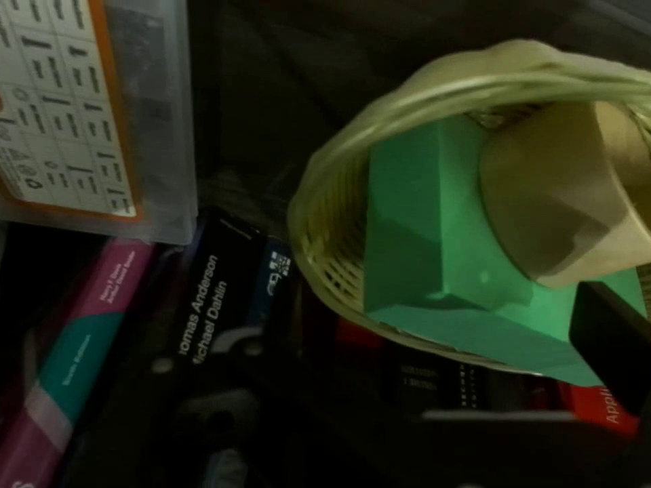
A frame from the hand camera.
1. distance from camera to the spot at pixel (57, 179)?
21.7 centimeters
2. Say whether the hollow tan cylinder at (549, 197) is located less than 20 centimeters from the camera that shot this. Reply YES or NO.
YES
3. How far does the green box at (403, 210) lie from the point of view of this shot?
16.9 centimeters
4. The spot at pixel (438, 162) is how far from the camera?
16.3 centimeters
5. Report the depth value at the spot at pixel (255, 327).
25.6 centimeters
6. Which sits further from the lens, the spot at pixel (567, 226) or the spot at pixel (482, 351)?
the spot at pixel (482, 351)
